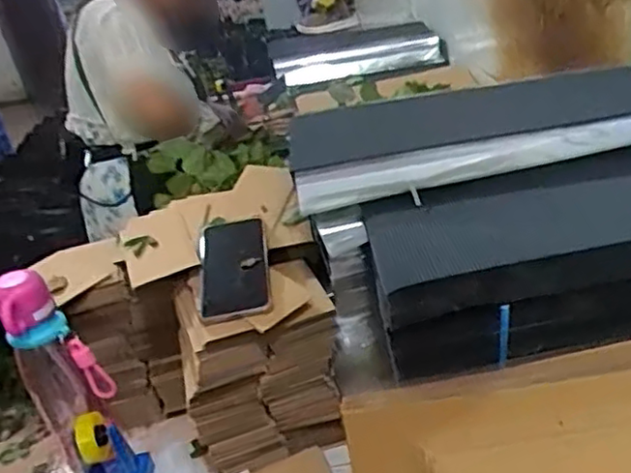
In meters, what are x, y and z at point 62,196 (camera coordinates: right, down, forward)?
(-0.922, -0.142, 2.607)

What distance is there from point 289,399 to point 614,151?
0.47 m

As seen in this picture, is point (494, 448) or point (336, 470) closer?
point (494, 448)

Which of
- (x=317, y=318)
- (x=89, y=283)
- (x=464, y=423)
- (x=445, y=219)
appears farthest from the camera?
(x=89, y=283)

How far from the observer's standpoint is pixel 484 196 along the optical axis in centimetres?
66.8

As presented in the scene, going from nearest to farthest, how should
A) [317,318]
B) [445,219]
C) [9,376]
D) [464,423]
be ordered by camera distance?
[464,423]
[445,219]
[317,318]
[9,376]

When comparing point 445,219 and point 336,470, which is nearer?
point 445,219

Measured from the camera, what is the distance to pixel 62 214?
2.59 m

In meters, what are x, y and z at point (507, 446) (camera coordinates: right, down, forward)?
(0.174, 0.191, 0.566)

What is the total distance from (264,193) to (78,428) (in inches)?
14.12

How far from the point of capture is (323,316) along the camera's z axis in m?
0.75

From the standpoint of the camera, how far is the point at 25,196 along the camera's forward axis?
2.72 metres

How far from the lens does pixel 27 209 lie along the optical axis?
272.6cm

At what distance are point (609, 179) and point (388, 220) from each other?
242 mm

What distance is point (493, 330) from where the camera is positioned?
57.3cm

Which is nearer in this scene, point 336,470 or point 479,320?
point 479,320

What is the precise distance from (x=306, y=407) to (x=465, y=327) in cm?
29.1

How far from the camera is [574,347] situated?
1.913ft

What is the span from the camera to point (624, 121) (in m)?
0.71

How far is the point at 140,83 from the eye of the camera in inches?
60.85

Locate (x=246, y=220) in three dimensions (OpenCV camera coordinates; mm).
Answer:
(-85, -20, 862)

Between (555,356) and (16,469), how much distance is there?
2153 mm

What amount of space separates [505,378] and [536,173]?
237mm
